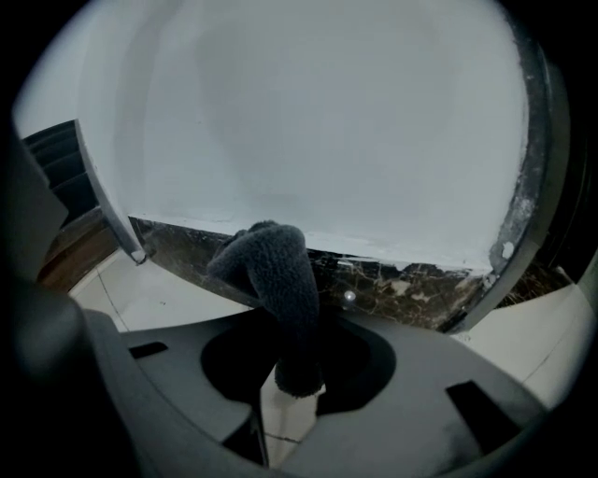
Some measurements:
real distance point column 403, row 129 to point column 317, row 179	2.9 inches.
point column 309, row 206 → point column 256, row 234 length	1.8 inches.
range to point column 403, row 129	2.8 inches.
